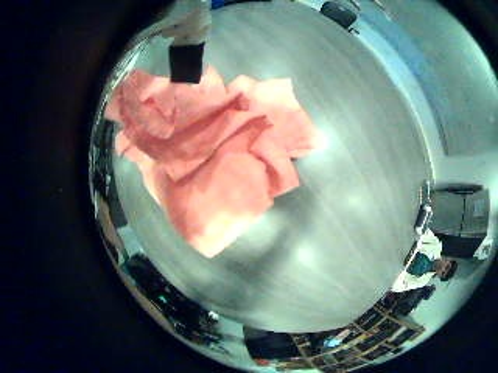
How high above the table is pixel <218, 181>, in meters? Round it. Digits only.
0.04
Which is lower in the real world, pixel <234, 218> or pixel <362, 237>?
pixel <362, 237>
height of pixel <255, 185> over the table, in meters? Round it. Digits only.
0.05
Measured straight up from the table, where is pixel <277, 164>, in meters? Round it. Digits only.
0.06
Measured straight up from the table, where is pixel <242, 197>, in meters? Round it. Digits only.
0.04
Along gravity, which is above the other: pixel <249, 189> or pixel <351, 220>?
pixel <249, 189>
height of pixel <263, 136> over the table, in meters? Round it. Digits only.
0.05
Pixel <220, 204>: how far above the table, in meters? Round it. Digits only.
0.04
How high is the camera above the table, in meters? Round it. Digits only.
0.21
